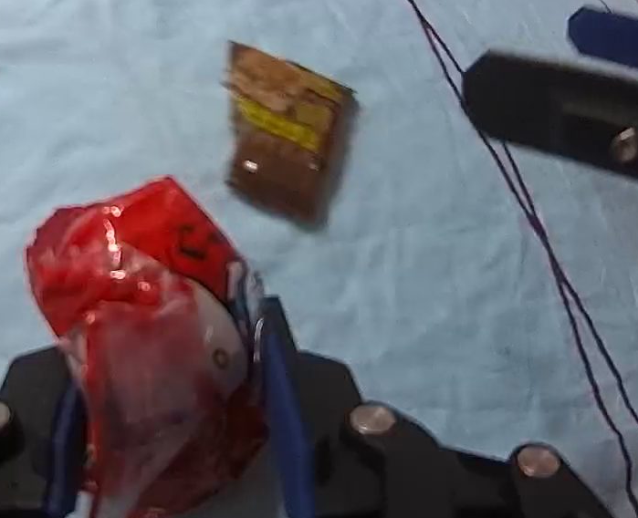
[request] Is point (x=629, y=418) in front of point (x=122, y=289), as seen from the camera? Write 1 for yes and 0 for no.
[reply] 0
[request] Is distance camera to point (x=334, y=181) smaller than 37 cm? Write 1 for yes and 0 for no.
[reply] 1
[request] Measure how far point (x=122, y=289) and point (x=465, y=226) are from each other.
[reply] 12.6 cm or so.
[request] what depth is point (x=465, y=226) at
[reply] Approximately 18.3 cm.
